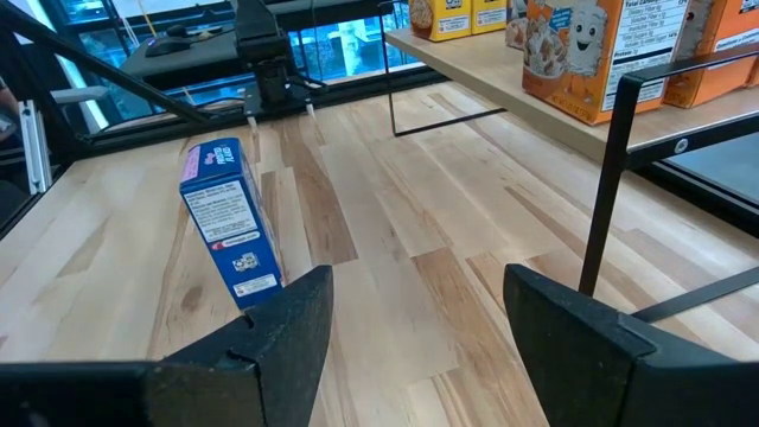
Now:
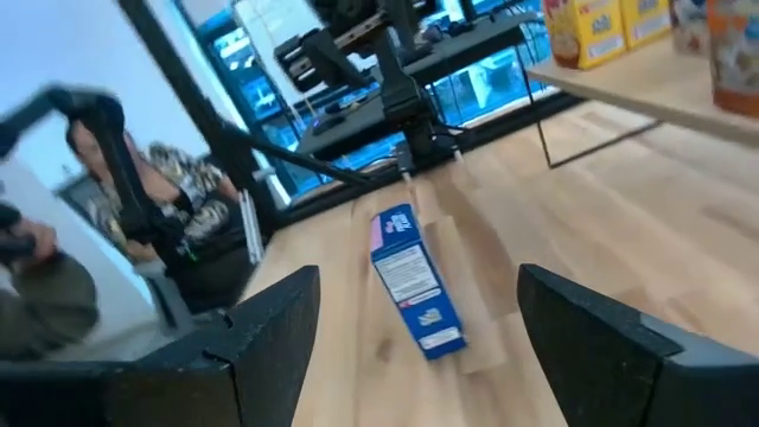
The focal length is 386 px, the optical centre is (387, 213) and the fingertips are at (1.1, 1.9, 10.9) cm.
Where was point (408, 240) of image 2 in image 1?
[227, 175]
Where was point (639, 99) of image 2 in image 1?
[471, 73]
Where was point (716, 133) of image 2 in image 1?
[521, 116]
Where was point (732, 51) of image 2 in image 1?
[539, 39]
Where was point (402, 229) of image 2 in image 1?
[223, 162]
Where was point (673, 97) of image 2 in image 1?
[495, 77]
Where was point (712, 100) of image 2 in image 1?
[521, 83]
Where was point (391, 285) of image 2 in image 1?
[203, 223]
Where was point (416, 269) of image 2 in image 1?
[234, 208]
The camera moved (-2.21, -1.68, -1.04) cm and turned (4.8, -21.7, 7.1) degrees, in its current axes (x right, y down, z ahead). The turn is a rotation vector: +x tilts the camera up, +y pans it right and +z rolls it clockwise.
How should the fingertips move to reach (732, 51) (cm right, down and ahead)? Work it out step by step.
In image 1: (539, 39)
Lens distortion: small
Corrected for the turn = (539, 39) rotated by (-4.8, 21.7, -7.1) degrees = (708, 8)
Disparity in y = 8 − 51 = -43 px
Pixels from centre = 8 − 213 = -205 px
Depth = (focal length × move down − pixels from centre × move ahead) ÷ disparity = (386 × (-1.68) − (-205) × (-1.04)) ÷ (-43) = (-648.48 − 213.2) ÷ (-43) = -861.68 ÷ (-43) = 20.0 cm
Right of the camera ≈ 18.1 cm
Down from the camera ≈ -8.5 cm
Offset = (right, down, depth) − fingertips = (18.1, -8.5, 20.0) − (1.1, 1.9, 10.9) = (17.0, -10.4, 9.1) cm
Is that point where the fingertips would close? no
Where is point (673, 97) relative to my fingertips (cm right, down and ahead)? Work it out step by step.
In image 1: (495, 77)
Lens distortion: small
Corrected for the turn = (495, 77) rotated by (-4.8, 21.7, -7.1) degrees = (653, 66)
Disparity in y = 66 − 97 = -31 px
Pixels from centre = 66 − 213 = -147 px
Depth = (focal length × move down − pixels from centre × move ahead) ÷ disparity = (386 × (-1.68) − (-147) × (-1.04)) ÷ (-31) = (-648.48 − 152.88) ÷ (-31) = -801.36 ÷ (-31) = 25.9 cm
Right of the camera ≈ 19.5 cm
Down from the camera ≈ -7.8 cm
Offset = (right, down, depth) − fingertips = (19.5, -7.8, 25.9) − (1.1, 1.9, 10.9) = (18.4, -9.7, 15.0) cm
Is that point where the fingertips would close? no
